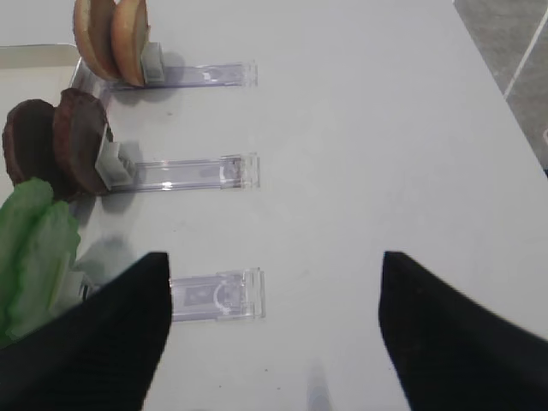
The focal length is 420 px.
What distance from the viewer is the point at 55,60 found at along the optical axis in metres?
0.504

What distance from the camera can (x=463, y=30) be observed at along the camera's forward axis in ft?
1.784

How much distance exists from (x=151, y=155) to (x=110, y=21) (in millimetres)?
141

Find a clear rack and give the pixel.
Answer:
(215, 295)

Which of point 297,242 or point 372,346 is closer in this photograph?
point 372,346

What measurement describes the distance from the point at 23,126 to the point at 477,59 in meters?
0.485

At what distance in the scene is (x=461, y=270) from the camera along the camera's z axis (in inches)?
13.53

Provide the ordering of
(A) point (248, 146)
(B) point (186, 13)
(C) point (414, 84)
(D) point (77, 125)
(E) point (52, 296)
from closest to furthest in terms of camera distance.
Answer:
(E) point (52, 296)
(D) point (77, 125)
(A) point (248, 146)
(C) point (414, 84)
(B) point (186, 13)

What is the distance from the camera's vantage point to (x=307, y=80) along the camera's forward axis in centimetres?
48.7

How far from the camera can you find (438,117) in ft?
1.468

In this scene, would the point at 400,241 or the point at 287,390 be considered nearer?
the point at 287,390

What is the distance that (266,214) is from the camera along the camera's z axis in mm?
379

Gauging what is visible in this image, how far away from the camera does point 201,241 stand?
363 millimetres

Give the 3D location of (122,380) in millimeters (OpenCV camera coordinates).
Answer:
(-32, 39, 88)

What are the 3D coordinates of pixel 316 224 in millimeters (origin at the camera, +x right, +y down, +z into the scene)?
(36, 29, 371)

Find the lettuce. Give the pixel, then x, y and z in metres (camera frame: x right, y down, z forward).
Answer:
[34,248], at (-0.144, 0.034, 0.252)

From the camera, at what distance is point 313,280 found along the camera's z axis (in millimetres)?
340

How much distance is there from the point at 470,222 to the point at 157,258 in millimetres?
329

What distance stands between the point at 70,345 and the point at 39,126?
323 mm
